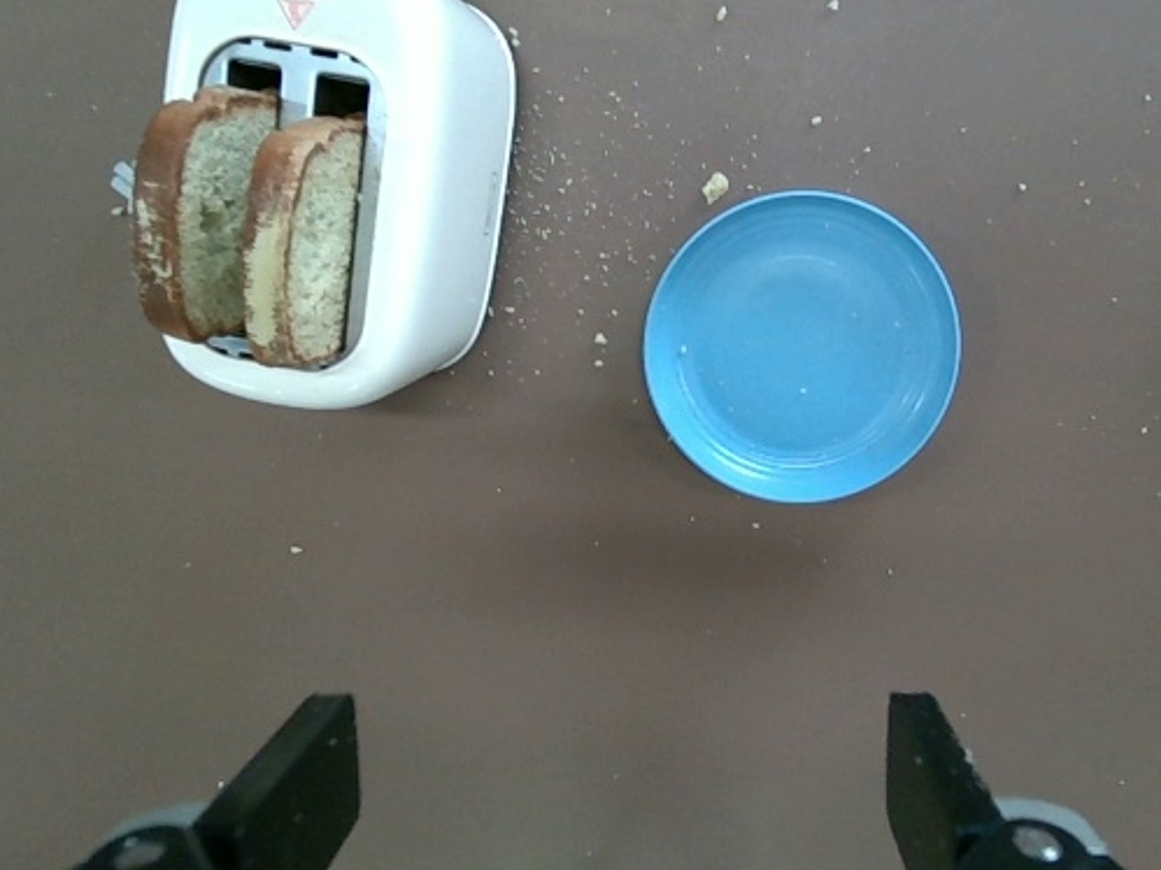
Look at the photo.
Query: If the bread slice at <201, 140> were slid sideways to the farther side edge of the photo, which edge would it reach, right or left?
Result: right
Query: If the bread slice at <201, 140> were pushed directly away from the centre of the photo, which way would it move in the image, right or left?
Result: left
